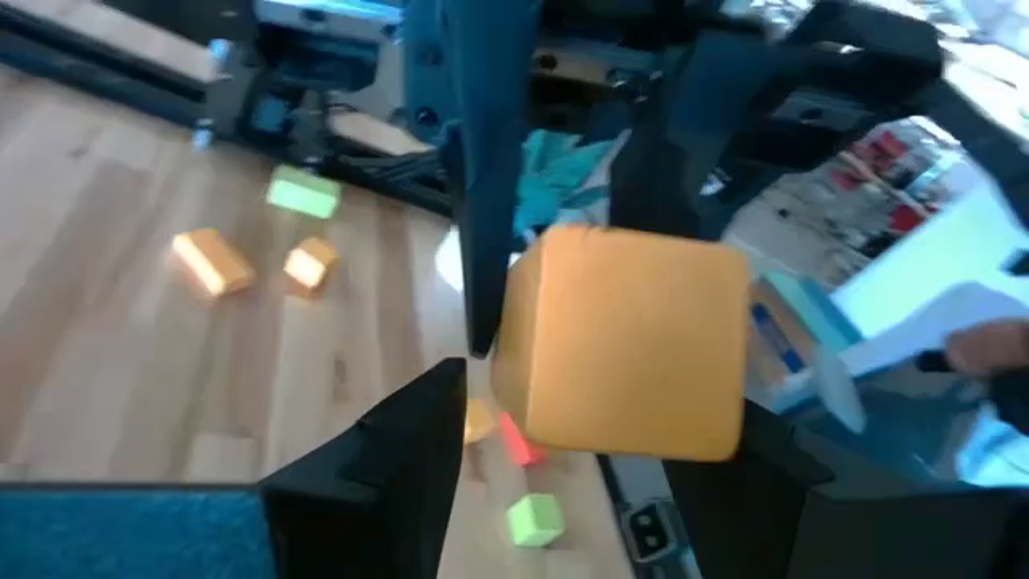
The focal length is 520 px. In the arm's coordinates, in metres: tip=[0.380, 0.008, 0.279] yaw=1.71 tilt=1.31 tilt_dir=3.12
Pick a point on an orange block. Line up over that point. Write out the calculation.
Orange block: at (216, 262)
Where the gripper would land: below the image
Offset right in the image ≈ -0.146 m
Offset up in the image ≈ 0.284 m
Image right, in the arm's axes = (cos(yaw), sin(yaw)) = (cos(1.71), sin(1.71)) = (-0.139, 0.990)
Image up, in the arm's axes = (-sin(yaw), cos(yaw)) = (-0.990, -0.139)
Move = offset right × image right + offset up × image up = -0.146 × (-0.139, 0.990) + 0.284 × (-0.990, -0.139) = (-0.261, -0.184) m
New position = tip + move = (0.380, 0.008) + (-0.261, -0.184) = (0.119, -0.176) m
Length of the move = √((-0.261)² + (-0.184)²) = 0.319 m
Already lined up (within 0.02 m)? 0.319 ≥ 0.02, so no
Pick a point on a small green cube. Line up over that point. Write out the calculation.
Small green cube: at (534, 515)
Where the gripper would land: below the image
Offset right in the image ≈ 0.161 m
Offset up in the image ≈ 0.148 m
Image right, in the arm's axes = (cos(yaw), sin(yaw)) = (cos(1.71), sin(1.71)) = (-0.139, 0.990)
Image up, in the arm's axes = (-sin(yaw), cos(yaw)) = (-0.990, -0.139)
Move = offset right × image right + offset up × image up = 0.161 × (-0.139, 0.990) + 0.148 × (-0.990, -0.139) = (-0.169, 0.139) m
New position = tip + move = (0.380, 0.008) + (-0.169, 0.139) = (0.211, 0.147) m
Length of the move = √((-0.169)² + 0.139²) = 0.219 m
Already lined up (within 0.02 m)? 0.219 ≥ 0.02, so no
